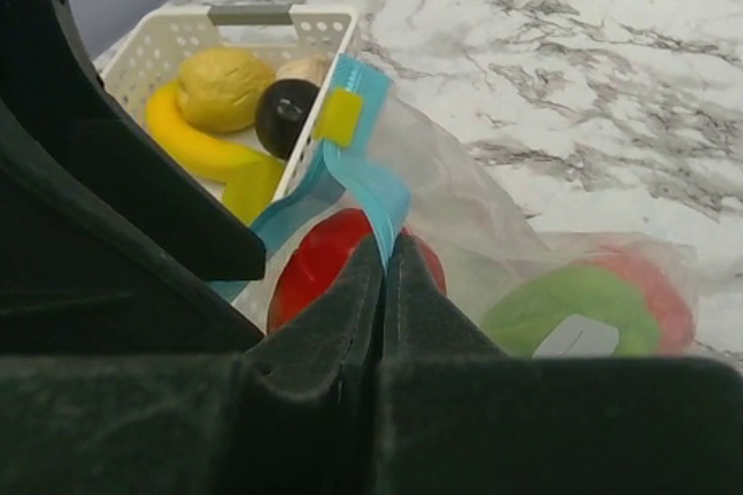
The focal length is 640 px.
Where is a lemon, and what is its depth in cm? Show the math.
Pixel: (221, 83)
Edge pixels: (201, 128), (238, 49)
Size in the image = sqrt((238 - 201)**2 + (128 - 49)**2) = 87 px
Real size ~ 7.3 cm
Depth = focal length * real size / size in the image = 640 * 7.3 / 87 = 53.7 cm
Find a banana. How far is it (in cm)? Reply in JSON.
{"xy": [203, 155], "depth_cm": 51.1}
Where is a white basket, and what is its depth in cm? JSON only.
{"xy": [278, 34], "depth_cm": 55.1}
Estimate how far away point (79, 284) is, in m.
0.14
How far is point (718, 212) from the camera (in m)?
0.43
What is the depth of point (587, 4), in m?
0.59
